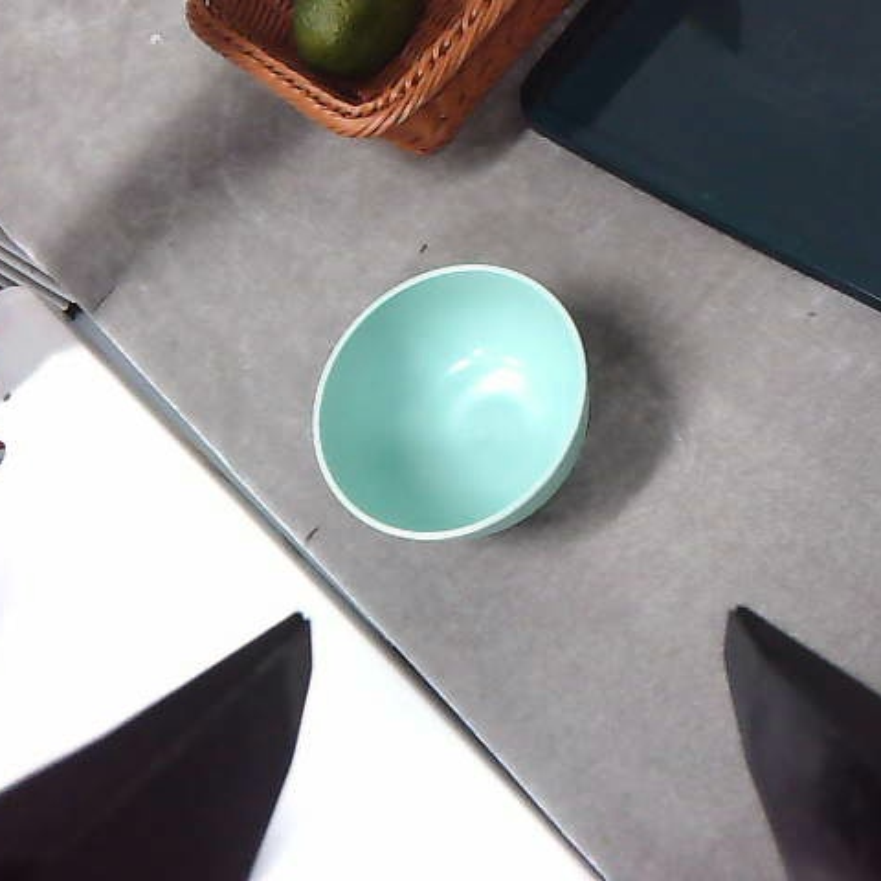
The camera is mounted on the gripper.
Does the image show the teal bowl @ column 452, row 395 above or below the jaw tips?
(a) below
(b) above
b
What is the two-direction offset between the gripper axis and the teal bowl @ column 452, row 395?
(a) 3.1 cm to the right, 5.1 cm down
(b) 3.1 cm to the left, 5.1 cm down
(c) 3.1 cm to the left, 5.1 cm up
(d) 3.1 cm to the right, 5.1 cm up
b
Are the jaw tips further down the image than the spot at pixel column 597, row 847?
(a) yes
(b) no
b
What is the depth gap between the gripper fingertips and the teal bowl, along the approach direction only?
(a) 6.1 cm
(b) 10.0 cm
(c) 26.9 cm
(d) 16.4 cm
c
